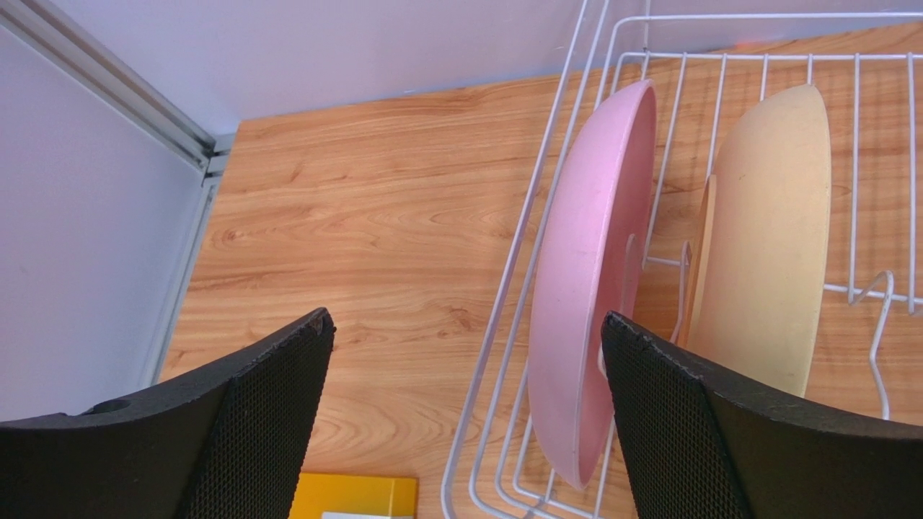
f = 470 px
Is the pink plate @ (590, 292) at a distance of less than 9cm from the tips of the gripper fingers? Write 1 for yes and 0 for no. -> 1
